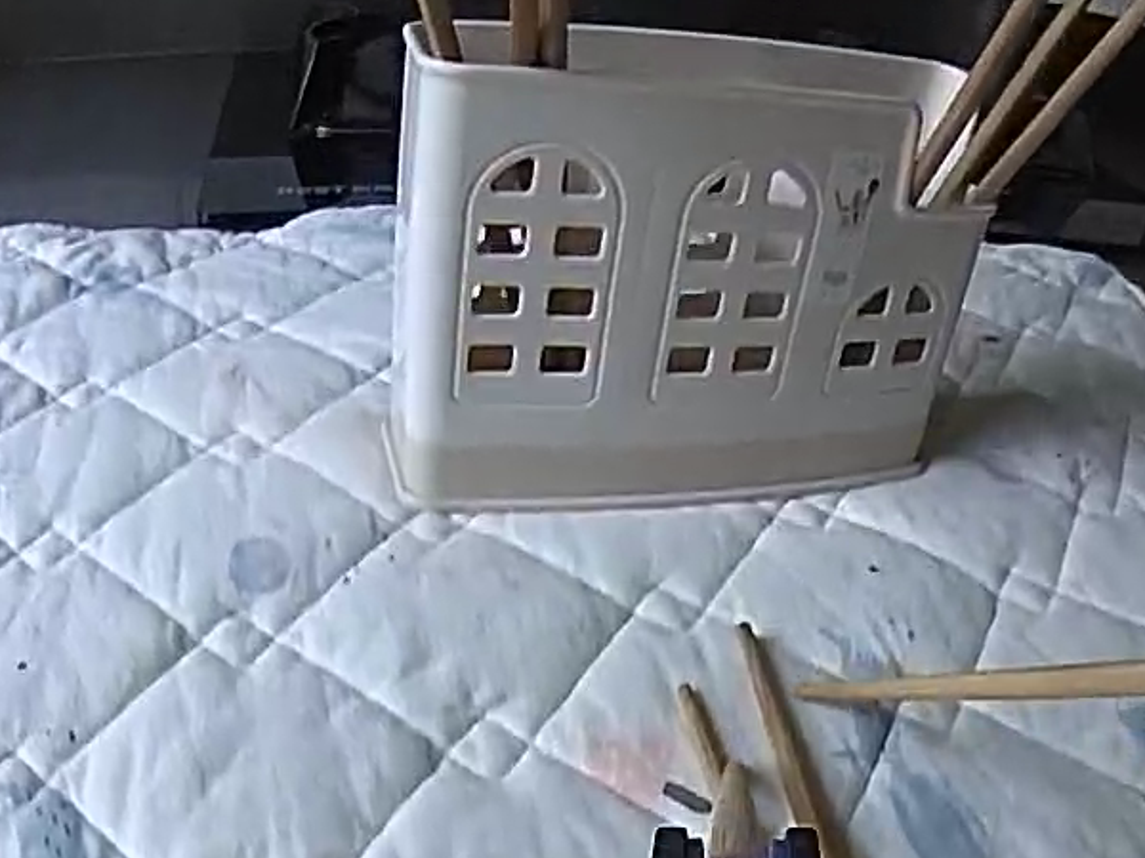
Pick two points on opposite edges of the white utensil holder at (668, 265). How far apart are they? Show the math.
Physical size ~ 15.7 cm
Opposite edges: (684, 500), (699, 35)
Apparent size = sqrt((699 - 684)**2 + (500 - 35)**2) = 465 px
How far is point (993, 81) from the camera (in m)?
0.314
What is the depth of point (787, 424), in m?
0.396
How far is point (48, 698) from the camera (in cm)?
26.8
